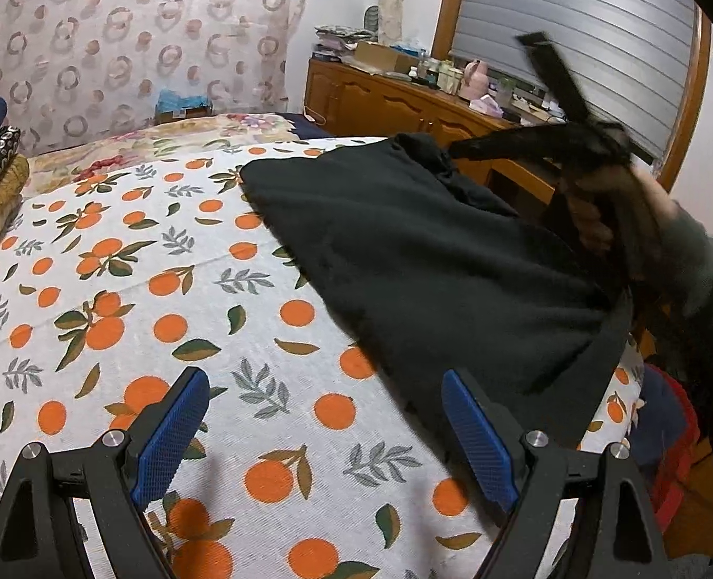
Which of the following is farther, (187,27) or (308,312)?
(187,27)

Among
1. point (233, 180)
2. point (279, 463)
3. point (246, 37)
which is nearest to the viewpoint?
point (279, 463)

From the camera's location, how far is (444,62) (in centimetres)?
146.0

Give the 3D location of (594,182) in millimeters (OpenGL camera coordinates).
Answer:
(186, 81, -192)

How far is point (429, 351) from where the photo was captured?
0.571 feet

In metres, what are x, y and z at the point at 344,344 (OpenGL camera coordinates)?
(-0.007, -0.032, -0.191)

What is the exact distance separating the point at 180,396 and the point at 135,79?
6.785 feet

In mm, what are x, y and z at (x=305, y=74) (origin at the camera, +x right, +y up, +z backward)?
(-314, 1467, -1859)

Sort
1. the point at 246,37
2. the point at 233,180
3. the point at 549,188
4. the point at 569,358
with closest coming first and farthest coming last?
the point at 569,358
the point at 233,180
the point at 549,188
the point at 246,37

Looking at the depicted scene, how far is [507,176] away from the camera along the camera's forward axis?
1.126 metres

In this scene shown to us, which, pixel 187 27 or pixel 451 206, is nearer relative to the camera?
pixel 451 206

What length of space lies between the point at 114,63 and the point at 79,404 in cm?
202.1

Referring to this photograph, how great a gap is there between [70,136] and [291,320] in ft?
6.850

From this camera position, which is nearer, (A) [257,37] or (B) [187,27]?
(B) [187,27]

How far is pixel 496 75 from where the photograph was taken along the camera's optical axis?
1.344m

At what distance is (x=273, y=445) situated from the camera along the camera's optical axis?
0.139m

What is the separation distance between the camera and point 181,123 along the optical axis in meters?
1.077

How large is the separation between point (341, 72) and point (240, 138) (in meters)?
1.032

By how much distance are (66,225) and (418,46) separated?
6.777 feet

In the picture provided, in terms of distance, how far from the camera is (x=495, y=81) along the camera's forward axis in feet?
4.332

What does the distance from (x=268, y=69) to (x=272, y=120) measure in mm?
828

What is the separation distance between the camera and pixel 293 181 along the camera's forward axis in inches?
10.89

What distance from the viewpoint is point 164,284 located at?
0.189 m
